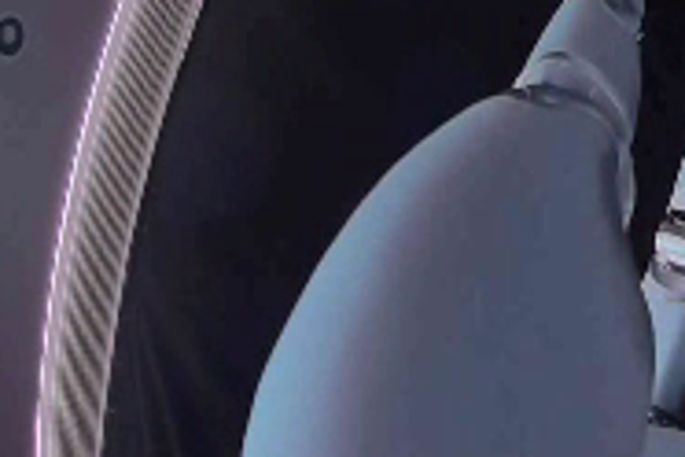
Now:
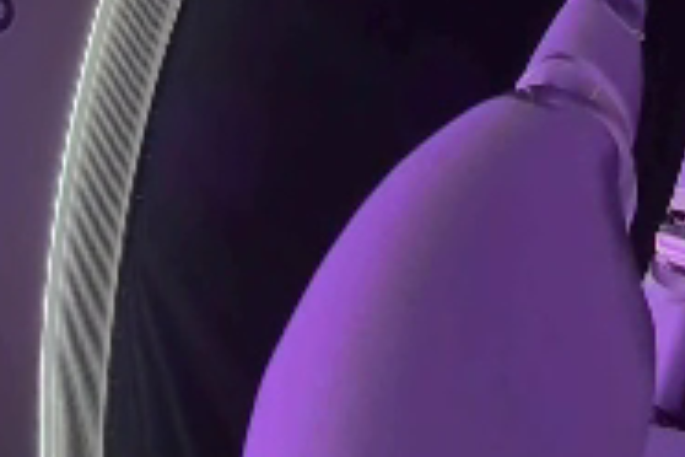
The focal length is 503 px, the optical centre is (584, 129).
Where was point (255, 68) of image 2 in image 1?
[263, 108]
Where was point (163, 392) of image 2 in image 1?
[162, 423]
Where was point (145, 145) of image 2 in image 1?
[151, 176]
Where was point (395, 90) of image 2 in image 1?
[400, 140]
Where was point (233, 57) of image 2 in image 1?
[241, 95]
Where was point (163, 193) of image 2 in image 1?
[169, 225]
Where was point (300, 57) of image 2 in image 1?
[306, 100]
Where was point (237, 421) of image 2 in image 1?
out of view
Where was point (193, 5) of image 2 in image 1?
[203, 40]
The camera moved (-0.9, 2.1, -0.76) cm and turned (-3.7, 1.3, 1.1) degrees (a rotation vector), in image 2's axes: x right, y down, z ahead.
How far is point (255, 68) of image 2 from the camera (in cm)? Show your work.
Match in image 1: (263, 108)
Lens distortion: too large to triangulate
Depth by eye ~ 87.9 cm
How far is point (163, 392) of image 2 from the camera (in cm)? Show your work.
Match in image 1: (162, 423)
Lens distortion: too large to triangulate
Depth by eye ~ 83.7 cm
